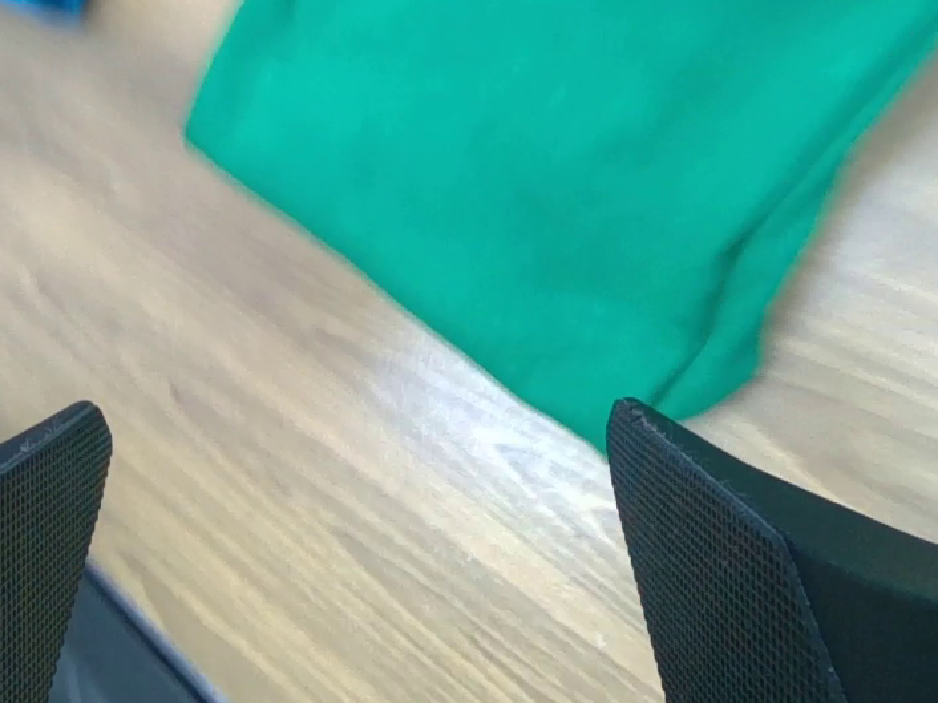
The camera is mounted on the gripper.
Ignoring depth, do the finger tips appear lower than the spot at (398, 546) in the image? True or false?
False.
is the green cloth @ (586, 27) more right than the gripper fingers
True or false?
true
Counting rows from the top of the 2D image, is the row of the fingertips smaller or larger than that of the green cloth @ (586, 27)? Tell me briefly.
The row number is larger for the fingertips.
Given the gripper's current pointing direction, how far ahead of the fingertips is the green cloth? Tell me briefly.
Looks like 181 mm.
